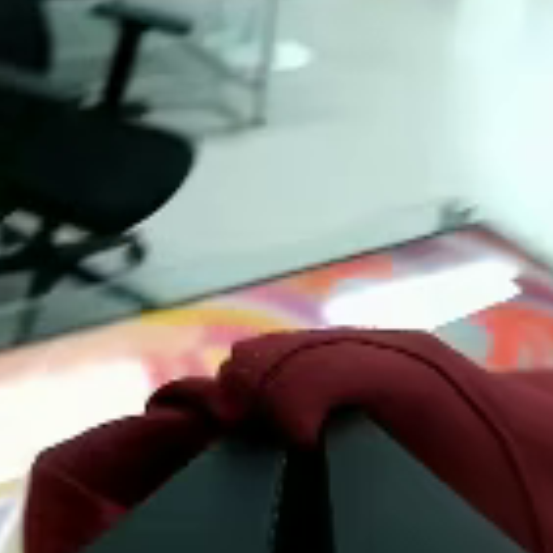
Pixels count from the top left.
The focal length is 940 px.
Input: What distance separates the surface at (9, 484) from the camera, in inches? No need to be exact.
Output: about 38 inches
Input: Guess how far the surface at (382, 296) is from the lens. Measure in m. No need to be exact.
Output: about 1.35 meters
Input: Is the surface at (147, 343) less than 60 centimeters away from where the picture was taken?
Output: no
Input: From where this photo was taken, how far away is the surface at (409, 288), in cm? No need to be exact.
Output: about 137 centimeters
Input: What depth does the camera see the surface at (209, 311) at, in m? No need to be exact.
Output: about 1.26 meters
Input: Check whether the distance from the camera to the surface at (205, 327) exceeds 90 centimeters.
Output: yes
